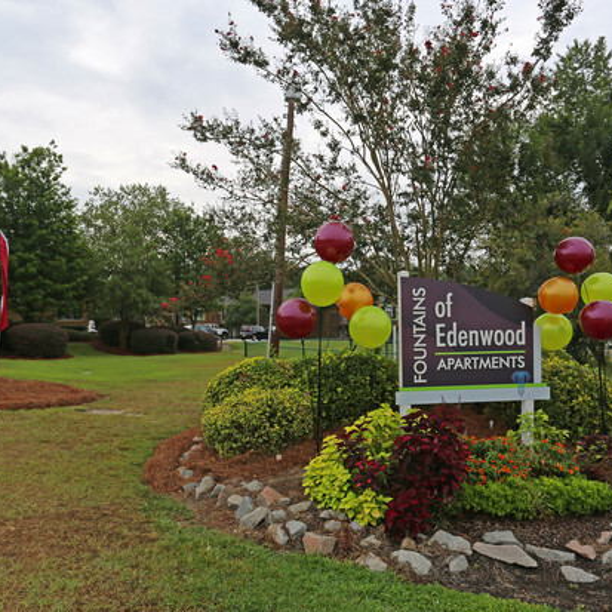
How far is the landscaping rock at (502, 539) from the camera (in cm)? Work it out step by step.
Endpoints: (482, 539), (521, 543)
Real size ~ 27.6 cm
Size in pixels = sqrt((521 - 482)**2 + (543 - 539)**2) = 39 px
Focal length ~ 550 px
Depth = focal length * real size / size in pixels = 550 * 27.6 / 39 = 389.2 cm
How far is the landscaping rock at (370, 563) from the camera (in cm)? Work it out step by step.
Endpoints: (360, 557), (386, 570)
Real size ~ 19.1 cm
Size in pixels = sqrt((386 - 360)**2 + (570 - 557)**2) = 29 px
Depth = focal length * real size / size in pixels = 550 * 19.1 / 29 = 362.2 cm
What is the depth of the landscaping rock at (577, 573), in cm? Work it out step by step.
Endpoints: (560, 567), (599, 579)
Real size ~ 26.0 cm
Size in pixels = sqrt((599 - 560)**2 + (579 - 567)**2) = 41 px
Depth = focal length * real size / size in pixels = 550 * 26.0 / 41 = 348.8 cm
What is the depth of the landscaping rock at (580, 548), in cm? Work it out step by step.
Endpoints: (565, 544), (597, 555)
Real size ~ 23.3 cm
Size in pixels = sqrt((597 - 565)**2 + (555 - 544)**2) = 34 px
Depth = focal length * real size / size in pixels = 550 * 23.3 / 34 = 376.9 cm
